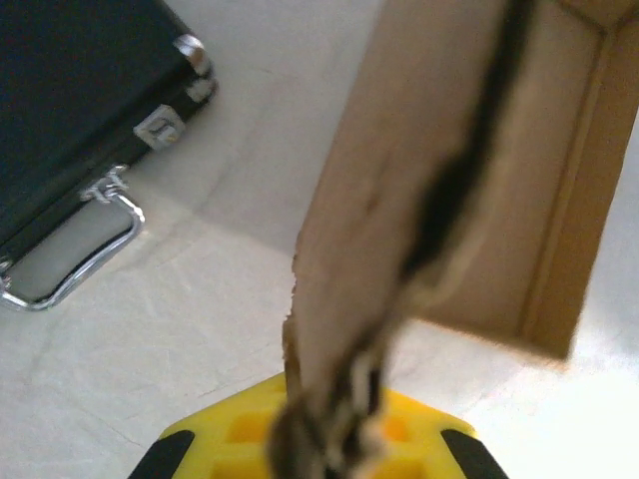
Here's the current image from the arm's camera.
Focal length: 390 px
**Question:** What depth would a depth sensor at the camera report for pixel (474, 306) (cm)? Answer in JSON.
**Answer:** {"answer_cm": 27.6}

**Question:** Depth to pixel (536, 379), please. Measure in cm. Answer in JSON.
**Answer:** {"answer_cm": 29.3}

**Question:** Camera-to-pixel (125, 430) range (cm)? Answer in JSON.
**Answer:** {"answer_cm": 27.1}

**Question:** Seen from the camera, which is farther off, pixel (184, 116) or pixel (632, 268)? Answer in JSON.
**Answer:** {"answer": "pixel (632, 268)"}

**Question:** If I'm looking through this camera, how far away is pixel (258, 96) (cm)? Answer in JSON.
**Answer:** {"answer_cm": 29.0}

